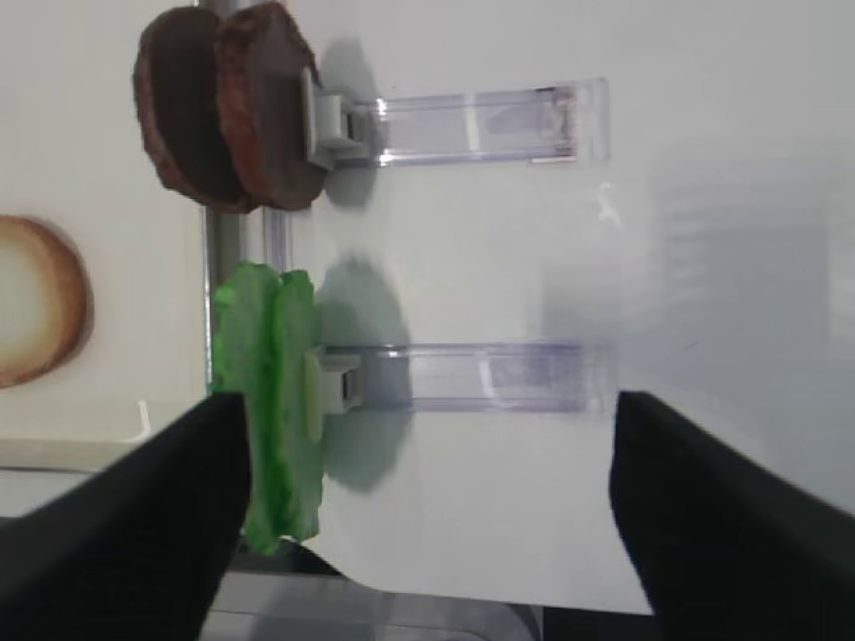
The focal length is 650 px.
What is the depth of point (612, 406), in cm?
31.8
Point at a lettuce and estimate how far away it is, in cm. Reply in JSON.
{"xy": [274, 402], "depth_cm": 24.7}
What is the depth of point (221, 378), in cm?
22.0
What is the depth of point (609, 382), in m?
0.318
